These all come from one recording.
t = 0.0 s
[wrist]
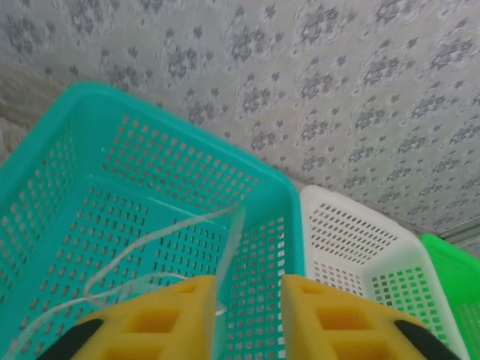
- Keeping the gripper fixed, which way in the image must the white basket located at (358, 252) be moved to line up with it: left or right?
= left
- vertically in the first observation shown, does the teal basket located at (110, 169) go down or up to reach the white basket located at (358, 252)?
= down
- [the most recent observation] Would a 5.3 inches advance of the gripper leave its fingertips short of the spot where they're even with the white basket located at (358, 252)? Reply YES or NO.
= YES
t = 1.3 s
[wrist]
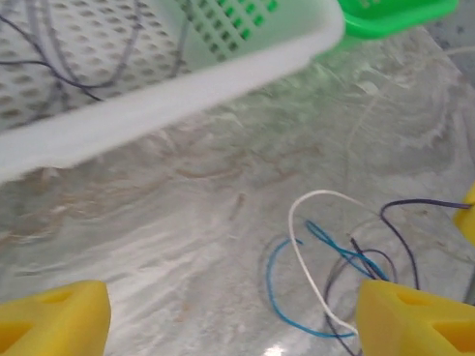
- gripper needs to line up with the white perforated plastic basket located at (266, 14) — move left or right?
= right
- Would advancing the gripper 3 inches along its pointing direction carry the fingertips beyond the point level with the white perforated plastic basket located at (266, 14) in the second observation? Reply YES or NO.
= NO
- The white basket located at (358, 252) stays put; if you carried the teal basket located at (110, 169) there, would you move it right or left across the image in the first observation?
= right
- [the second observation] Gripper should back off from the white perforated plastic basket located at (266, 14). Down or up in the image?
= down
